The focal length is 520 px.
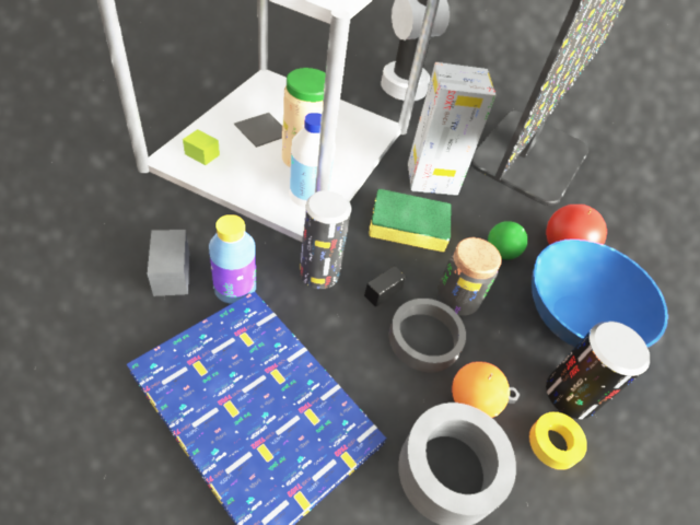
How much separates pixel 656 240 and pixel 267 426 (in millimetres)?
694

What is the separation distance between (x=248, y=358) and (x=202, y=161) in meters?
0.342

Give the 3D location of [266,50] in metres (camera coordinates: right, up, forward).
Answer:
(-0.151, 0.383, 0.950)

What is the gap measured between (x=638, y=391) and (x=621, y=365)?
16.5cm

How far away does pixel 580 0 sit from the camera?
1.660 ft

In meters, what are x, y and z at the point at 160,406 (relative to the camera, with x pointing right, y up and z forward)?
(-0.196, -0.149, 0.548)

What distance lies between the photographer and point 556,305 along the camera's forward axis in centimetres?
71.9

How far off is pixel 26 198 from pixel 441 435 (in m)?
0.628

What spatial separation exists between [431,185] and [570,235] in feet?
0.739

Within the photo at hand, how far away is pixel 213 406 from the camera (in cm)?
55.4

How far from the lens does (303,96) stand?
70.7cm

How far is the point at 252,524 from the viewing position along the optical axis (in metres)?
0.487

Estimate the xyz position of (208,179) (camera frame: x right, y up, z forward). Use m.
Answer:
(-0.208, 0.122, 0.776)

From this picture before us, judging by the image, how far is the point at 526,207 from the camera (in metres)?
0.850

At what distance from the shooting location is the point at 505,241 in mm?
728

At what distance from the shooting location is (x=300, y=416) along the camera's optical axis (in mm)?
558

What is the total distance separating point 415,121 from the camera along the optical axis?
3.152 feet

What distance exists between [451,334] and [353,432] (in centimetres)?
19.5
